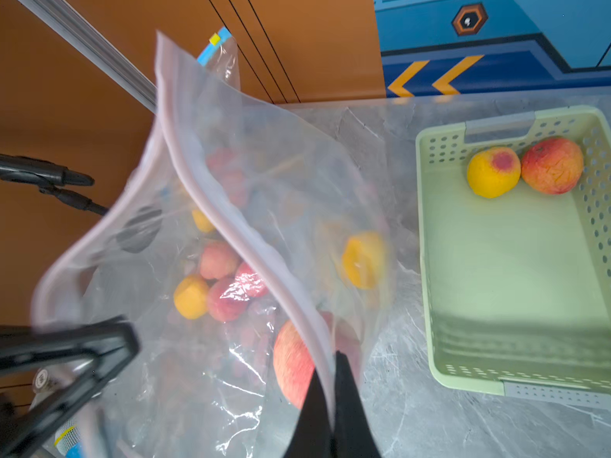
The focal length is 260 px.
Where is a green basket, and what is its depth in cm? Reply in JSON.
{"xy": [423, 235], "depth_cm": 32.6}
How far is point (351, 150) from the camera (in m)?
0.50
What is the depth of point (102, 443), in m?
0.43
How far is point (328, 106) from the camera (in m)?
0.56
